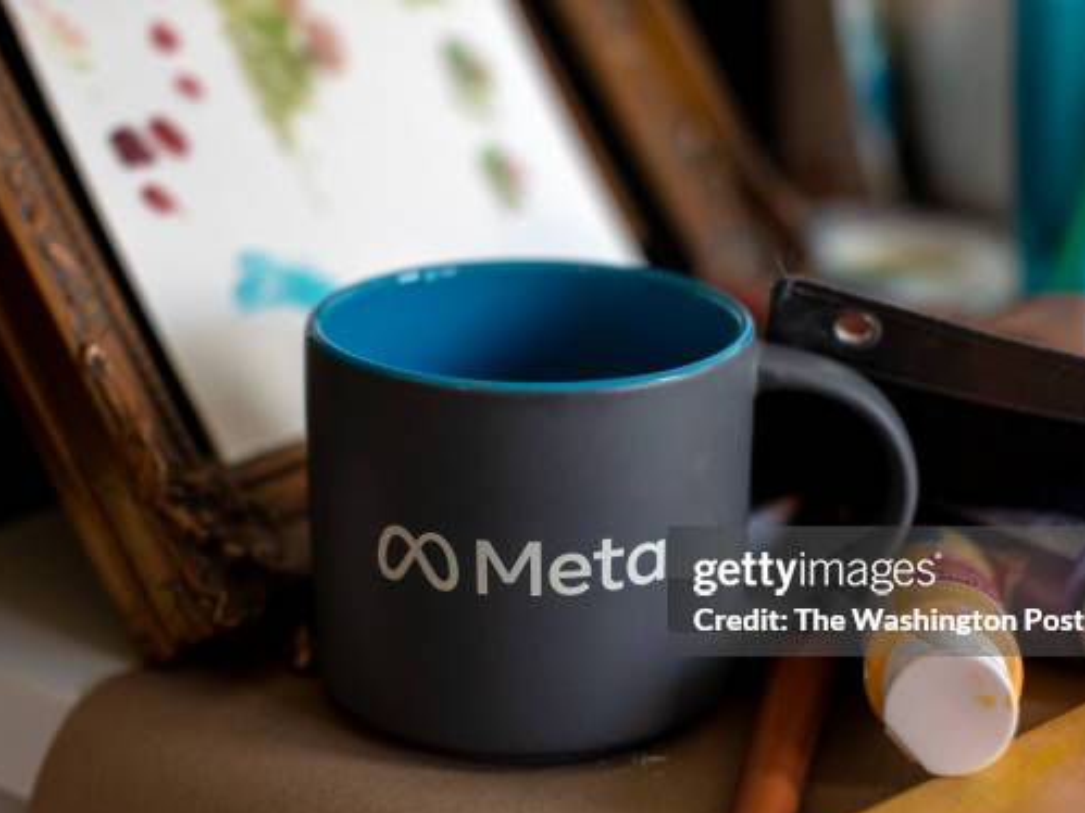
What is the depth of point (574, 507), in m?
0.366
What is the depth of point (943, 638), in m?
0.345
